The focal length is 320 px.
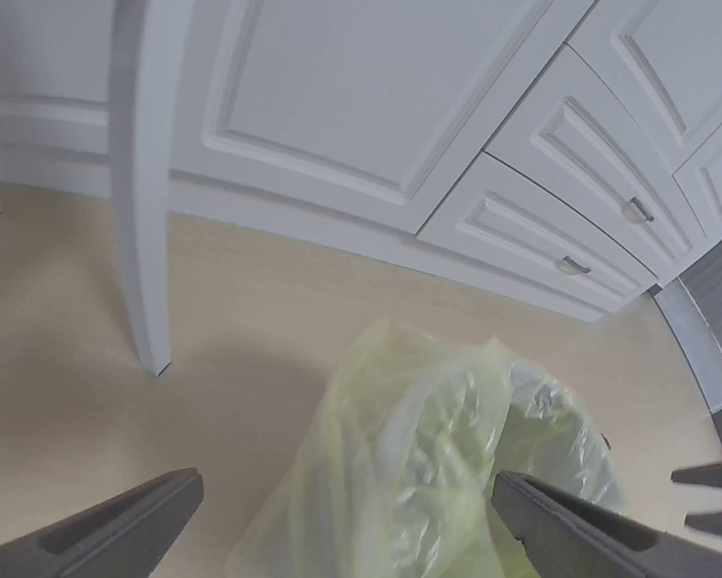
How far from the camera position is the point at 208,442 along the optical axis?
0.290 metres

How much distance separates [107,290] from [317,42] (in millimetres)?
378

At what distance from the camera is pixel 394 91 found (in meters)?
0.358

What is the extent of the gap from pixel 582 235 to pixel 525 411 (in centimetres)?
54.4

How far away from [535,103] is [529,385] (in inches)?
14.88

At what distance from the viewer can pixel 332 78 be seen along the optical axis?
0.337 m

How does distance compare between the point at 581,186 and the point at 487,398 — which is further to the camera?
the point at 581,186

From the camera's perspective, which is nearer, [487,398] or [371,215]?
[487,398]

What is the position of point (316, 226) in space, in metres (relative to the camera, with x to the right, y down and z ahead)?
(-0.072, -0.103, 0.521)

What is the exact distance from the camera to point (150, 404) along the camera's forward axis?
0.284m

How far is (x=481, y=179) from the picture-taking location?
18.40 inches

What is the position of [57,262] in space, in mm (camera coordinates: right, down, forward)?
(-391, -43, 318)

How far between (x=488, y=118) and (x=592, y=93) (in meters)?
0.161

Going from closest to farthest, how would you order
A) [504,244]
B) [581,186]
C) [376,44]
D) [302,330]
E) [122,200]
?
[122,200], [376,44], [302,330], [581,186], [504,244]

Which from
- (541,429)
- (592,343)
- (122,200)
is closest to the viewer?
(122,200)

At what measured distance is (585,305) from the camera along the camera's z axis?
2.731ft

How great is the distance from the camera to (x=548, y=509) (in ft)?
0.199

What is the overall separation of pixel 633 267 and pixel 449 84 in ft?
2.331

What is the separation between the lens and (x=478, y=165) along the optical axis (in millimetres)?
448

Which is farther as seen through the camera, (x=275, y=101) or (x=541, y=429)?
(x=275, y=101)

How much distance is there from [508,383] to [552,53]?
0.404 meters

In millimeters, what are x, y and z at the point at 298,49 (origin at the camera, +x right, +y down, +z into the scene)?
(-65, -263, 306)

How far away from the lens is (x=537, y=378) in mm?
199
